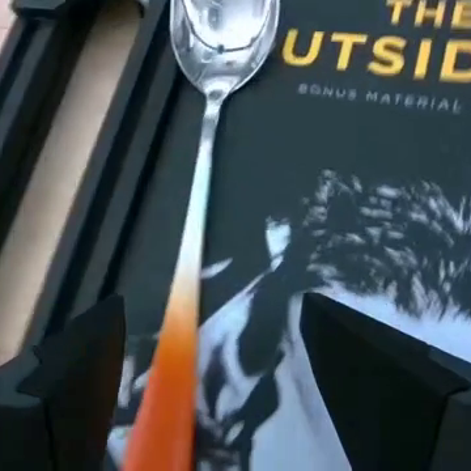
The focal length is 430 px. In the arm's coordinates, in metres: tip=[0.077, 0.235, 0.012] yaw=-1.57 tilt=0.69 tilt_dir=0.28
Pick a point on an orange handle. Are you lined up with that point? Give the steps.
Orange handle: at (169, 353)
Where the gripper would land if lowered vertically: (215, 315)
Offset right in the image ≈ -0.012 m
Offset up in the image ≈ -0.009 m
Image right, in the arm's axes = (cos(yaw), sin(yaw)) = (cos(-1.57), sin(-1.57)) = (0.001, -1.000)
Image up, in the arm's axes = (-sin(yaw), cos(yaw)) = (1.000, 0.001)
Move = offset right · image right + offset up · image up = -0.012 · (0.001, -1.000) + (-0.009) · (1.000, 0.001) = (-0.009, 0.012) m
Goal = tip + move = (0.077, 0.235) + (-0.009, 0.012) = (0.068, 0.247) m
Length of the move = √((-0.009)² + 0.012²) = 0.015 m
Lined up (within 0.02 m)? 0.015 < 0.02, so yes
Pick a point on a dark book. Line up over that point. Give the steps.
Dark book: at (406, 196)
Where the gripper would land if lowered vertically: (215, 315)
Offset right in the image ≈ 0.050 m
Offset up in the image ≈ 0.028 m
Image right, in the arm's axes = (cos(yaw), sin(yaw)) = (cos(-1.57), sin(-1.57)) = (0.001, -1.000)
Image up, in the arm's axes = (-sin(yaw), cos(yaw)) = (1.000, 0.001)
Move = offset right · image right + offset up · image up = 0.050 · (0.001, -1.000) + 0.028 · (1.000, 0.001) = (0.028, -0.050) m
Goal = tip + move = (0.077, 0.235) + (0.028, -0.050) = (0.105, 0.185) m
Length of the move = √(0.028² + (-0.050)²) = 0.057 m
Lined up to begin with (within 0.02 m)? 0.057 ≥ 0.02, so no
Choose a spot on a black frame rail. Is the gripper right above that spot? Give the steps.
Black frame rail: at (0, 224)
Where the gripper would land if lowered vertically: (215, 315)
Offset right in the image ≈ -0.068 m
Offset up in the image ≈ 0.031 m
Image right, in the arm's axes = (cos(yaw), sin(yaw)) = (cos(-1.57), sin(-1.57)) = (0.001, -1.000)
Image up, in the arm's axes = (-sin(yaw), cos(yaw)) = (1.000, 0.001)
Move = offset right · image right + offset up · image up = -0.068 · (0.001, -1.000) + 0.031 · (1.000, 0.001) = (0.031, 0.068) m
Goal = tip + move = (0.077, 0.235) + (0.031, 0.068) = (0.108, 0.303) m
Length of the move = √(0.031² + 0.068²) = 0.075 m
Lined up (within 0.02 m)? 0.075 ≥ 0.02, so no
